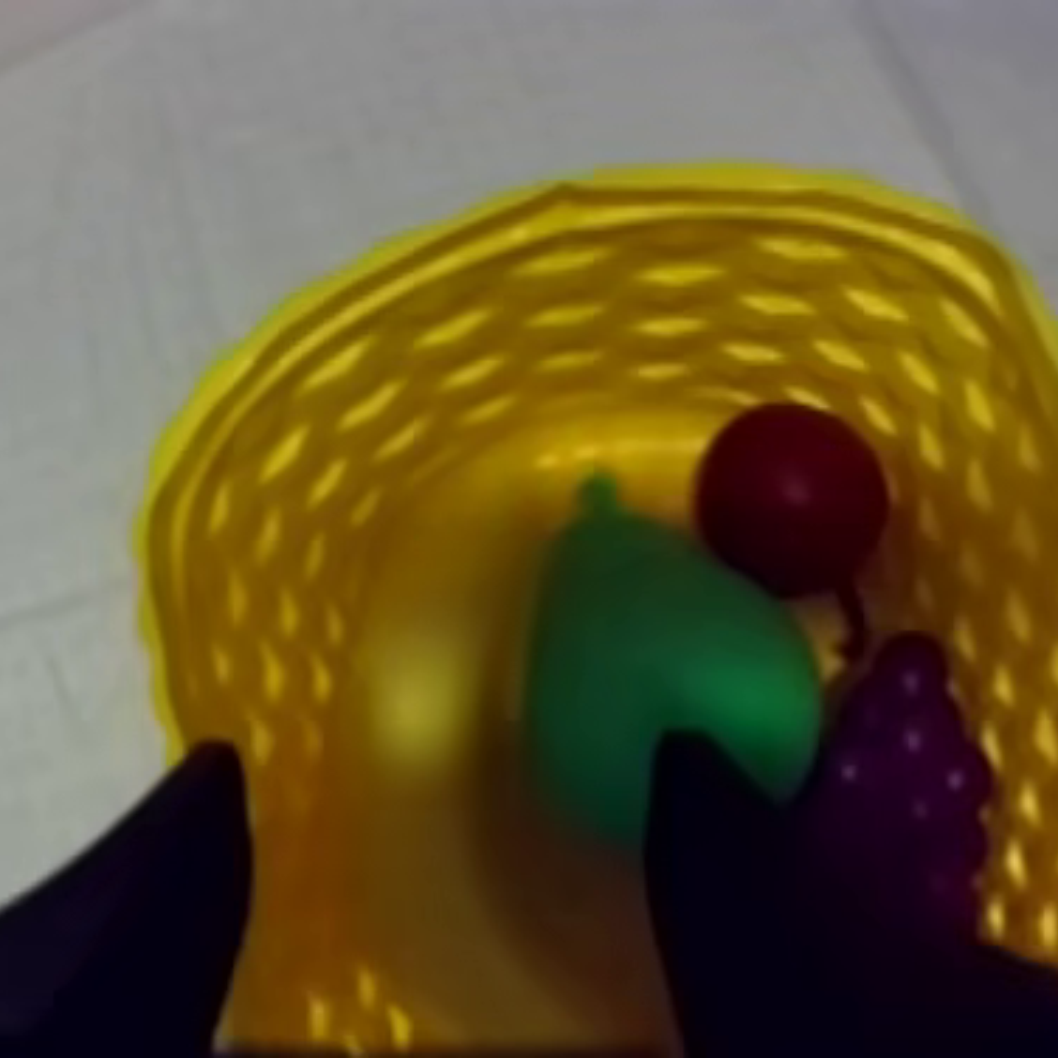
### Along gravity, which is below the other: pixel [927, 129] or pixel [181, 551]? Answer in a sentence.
The one that's lower is pixel [927, 129].

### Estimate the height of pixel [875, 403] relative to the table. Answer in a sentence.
Measured up from the table, pixel [875, 403] is at 39 mm.

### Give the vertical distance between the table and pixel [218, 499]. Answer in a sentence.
Pixel [218, 499] is 92 mm above the table.

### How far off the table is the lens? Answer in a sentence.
The camera is 284 mm above the table.

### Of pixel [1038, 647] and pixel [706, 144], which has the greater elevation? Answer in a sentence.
The one that's higher is pixel [1038, 647].

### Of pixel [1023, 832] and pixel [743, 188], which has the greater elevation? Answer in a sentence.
The one that's higher is pixel [743, 188].

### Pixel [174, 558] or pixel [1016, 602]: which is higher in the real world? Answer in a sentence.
The one that's higher is pixel [174, 558].

